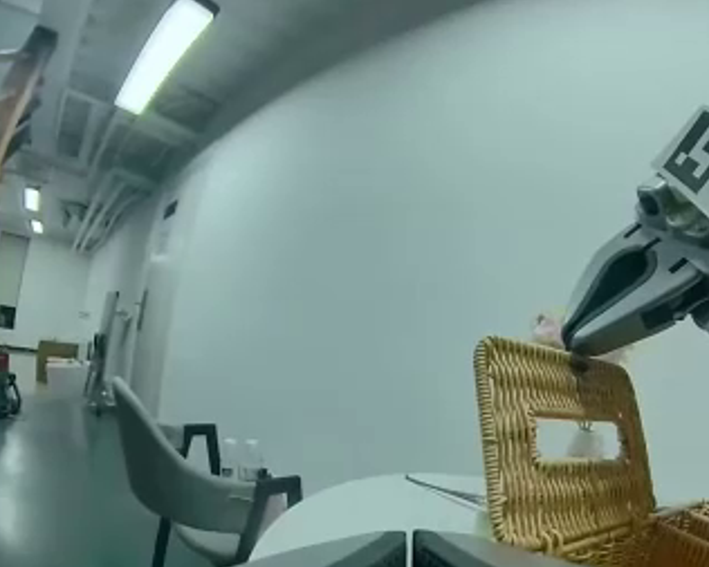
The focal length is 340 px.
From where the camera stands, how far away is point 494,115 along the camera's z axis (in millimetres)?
886

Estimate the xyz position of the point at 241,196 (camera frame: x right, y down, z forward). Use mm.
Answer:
(-586, -463, 1801)

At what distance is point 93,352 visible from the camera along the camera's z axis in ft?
9.56

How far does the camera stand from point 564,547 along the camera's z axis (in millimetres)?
133

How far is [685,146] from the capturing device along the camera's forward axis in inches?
6.55

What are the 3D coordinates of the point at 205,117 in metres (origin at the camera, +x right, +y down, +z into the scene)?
(-1.250, -1.417, 2.796)

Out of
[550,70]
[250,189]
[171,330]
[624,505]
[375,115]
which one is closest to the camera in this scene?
[624,505]

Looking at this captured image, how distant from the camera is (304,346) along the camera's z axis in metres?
1.12

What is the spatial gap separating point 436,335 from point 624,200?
0.53 meters

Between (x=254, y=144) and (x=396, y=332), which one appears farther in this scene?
(x=254, y=144)

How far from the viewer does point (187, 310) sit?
192.3 centimetres

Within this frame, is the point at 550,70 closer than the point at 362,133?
Yes

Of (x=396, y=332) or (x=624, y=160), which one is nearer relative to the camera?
(x=624, y=160)

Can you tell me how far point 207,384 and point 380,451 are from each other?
3.505ft

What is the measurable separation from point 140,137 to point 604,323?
377.1 centimetres

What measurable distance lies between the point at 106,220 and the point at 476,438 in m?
5.47

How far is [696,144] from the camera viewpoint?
0.16 metres

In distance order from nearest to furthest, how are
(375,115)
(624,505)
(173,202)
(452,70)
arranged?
(624,505) → (452,70) → (375,115) → (173,202)

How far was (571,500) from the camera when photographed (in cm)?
15.8

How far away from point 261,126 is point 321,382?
1548 mm

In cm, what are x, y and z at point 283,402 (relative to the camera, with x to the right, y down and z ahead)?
(-25.3, 40.0, 112.1)

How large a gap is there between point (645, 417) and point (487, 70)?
103.8 centimetres

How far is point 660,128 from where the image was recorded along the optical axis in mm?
572
